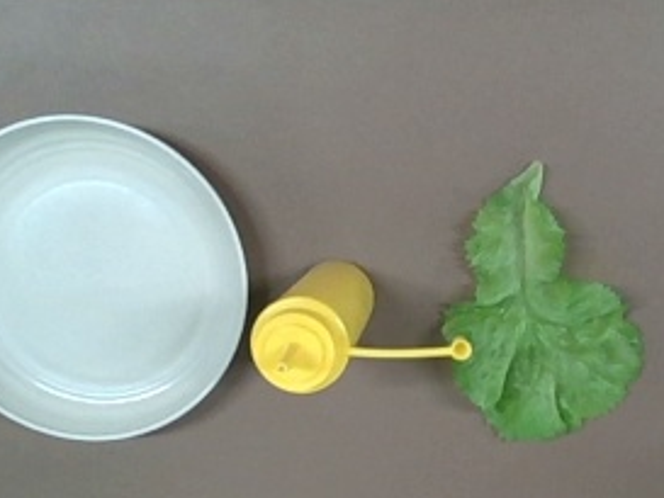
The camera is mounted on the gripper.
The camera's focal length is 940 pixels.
**How far off is the surface at <149, 49> from whoever took this picture?**
58.6 cm.

**How far off is the surface at <91, 163> from whoever took this picture?**
59.2 cm.

**How far off is the surface at <356, 146> from whoever took this picture?**
57.8 cm.

**How far off is the surface at <259, 32> from whoever took this picture?**
57.6 cm.

**How far off is the surface at <524, 270> from whoever took this picture?**
56.0 cm.

**How far off is the surface at <227, 368> from whoever took this picture?**
60.8 cm.

**The surface at <458, 278> is how far from the camera?**
58.1 cm.

